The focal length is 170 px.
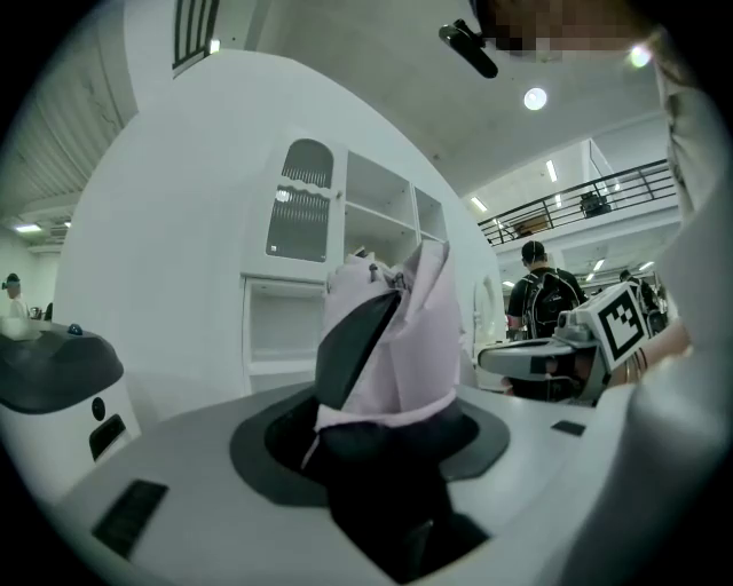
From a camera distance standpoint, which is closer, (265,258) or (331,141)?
(265,258)

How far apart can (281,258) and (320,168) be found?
36.7cm

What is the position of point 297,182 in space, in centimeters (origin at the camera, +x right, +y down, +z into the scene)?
(-22.4, -35.7, 47.5)

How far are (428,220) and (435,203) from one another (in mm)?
118

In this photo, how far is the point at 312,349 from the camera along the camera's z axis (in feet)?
1.985

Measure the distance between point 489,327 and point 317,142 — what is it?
173.5 cm

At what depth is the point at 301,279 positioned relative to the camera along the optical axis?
45.8 centimetres

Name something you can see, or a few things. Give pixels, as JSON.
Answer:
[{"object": "folded pink umbrella", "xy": [389, 332]}]

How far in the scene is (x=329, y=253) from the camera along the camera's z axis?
1.654 feet

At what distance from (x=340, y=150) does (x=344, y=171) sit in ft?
0.387

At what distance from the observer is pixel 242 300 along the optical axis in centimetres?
38.0

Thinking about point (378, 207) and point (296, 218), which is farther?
point (378, 207)

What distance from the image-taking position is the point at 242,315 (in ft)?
1.248

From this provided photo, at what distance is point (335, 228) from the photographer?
0.526 metres

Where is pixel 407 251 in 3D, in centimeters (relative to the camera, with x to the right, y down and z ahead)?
(18.7, -20.1, 78.7)

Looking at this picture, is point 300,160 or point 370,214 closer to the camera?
point 300,160

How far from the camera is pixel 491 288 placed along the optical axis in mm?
1461

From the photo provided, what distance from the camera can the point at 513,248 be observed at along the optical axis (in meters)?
2.359
